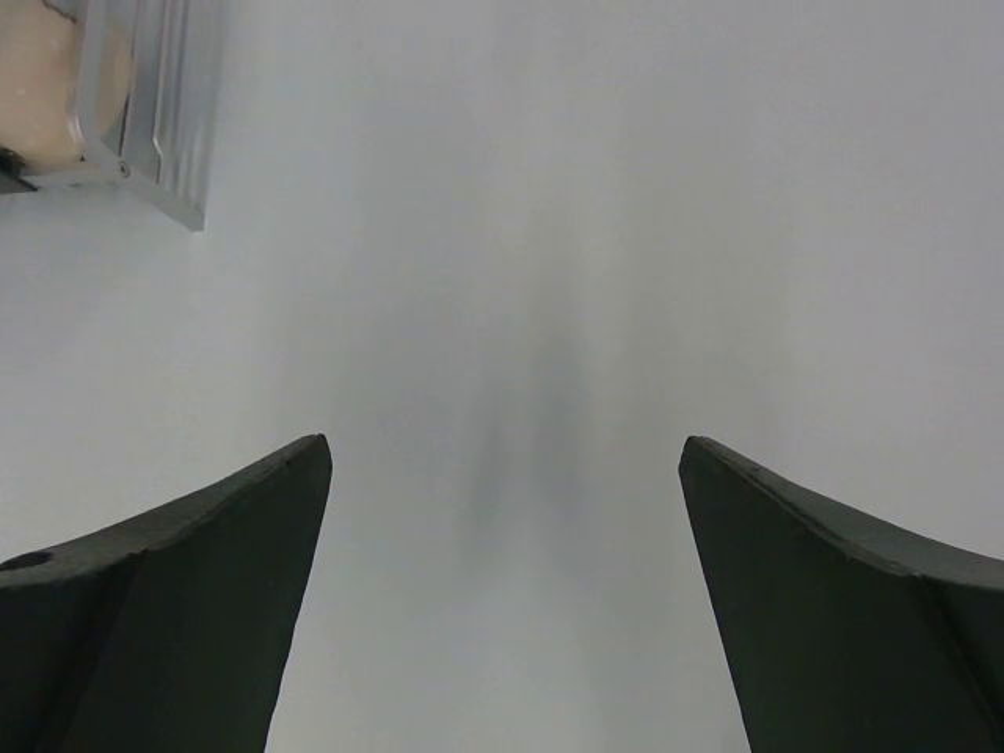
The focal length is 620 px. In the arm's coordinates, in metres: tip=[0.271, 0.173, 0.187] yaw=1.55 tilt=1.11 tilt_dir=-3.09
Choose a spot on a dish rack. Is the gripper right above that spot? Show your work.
Dish rack: pixel (154, 149)
Spot straight below the gripper: (561, 484)
Gap right in the image ~ -0.245 m
Gap up in the image ~ 0.208 m
Image right, in the arm's axes = (cos(yaw), sin(yaw)) = (cos(1.55), sin(1.55)) = (0.021, 1.000)
Image up, in the arm's axes = (-sin(yaw), cos(yaw)) = (-1.000, 0.021)
Move = gap right * image right + gap up * image up = -0.245 * (0.021, 1.000) + 0.208 * (-1.000, 0.021) = (-0.213, -0.241) m
Target = tip + move = (0.271, 0.173) + (-0.213, -0.241) = (0.058, -0.068) m
Length of the move = sqrt((-0.213)**2 + (-0.241)**2) = 0.322 m
Lined up (within 0.02 m)? 0.322 >= 0.02, so no
